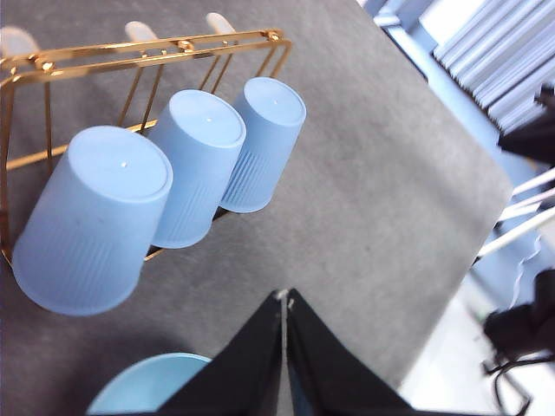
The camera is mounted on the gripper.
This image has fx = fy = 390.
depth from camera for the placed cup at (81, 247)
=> 0.226 m
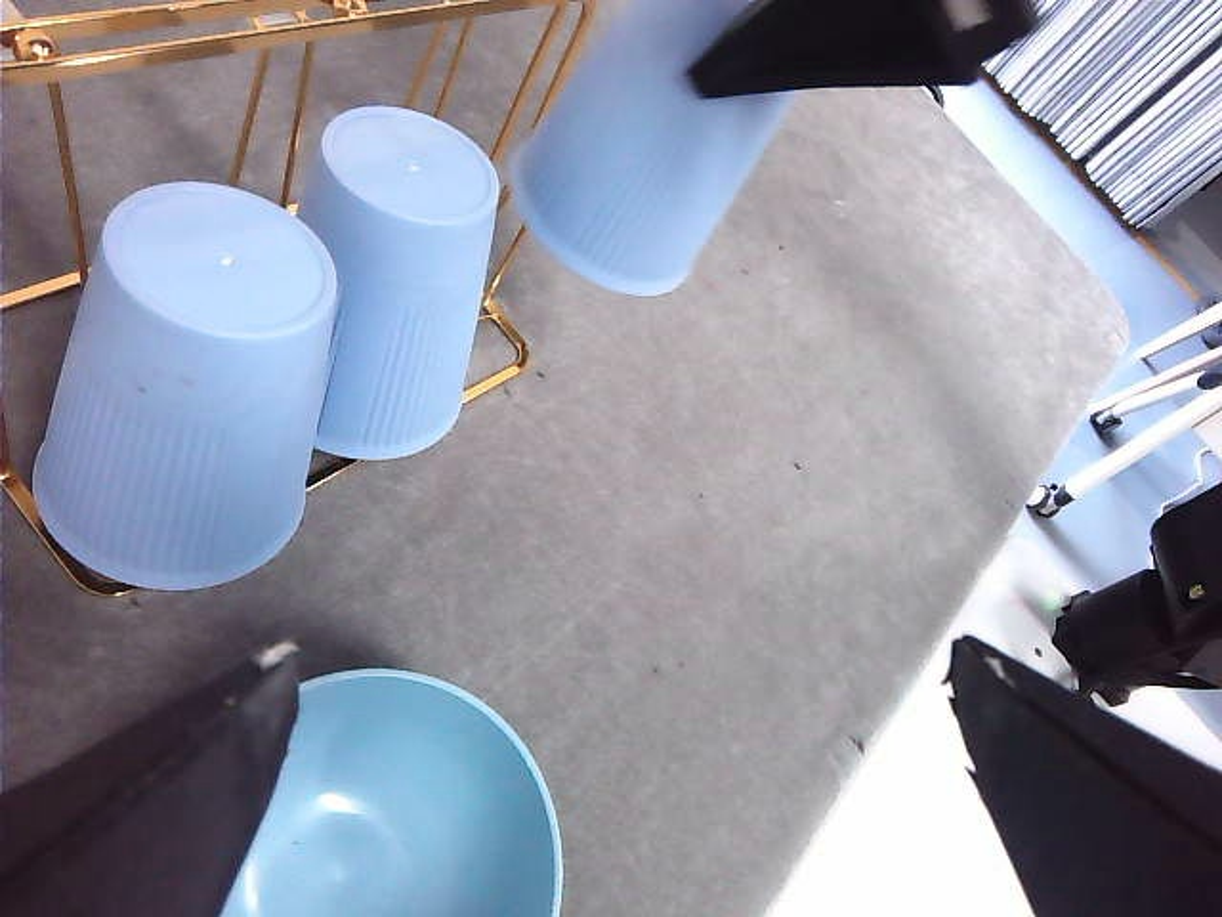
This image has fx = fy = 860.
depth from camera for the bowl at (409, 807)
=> 0.309 m
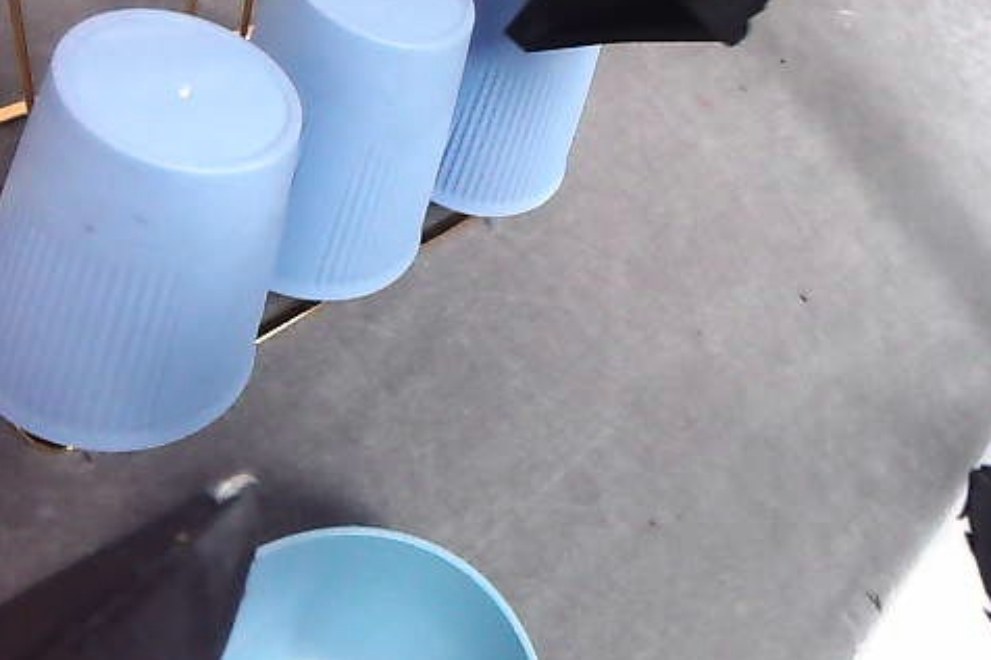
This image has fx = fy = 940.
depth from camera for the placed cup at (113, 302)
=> 0.242 m
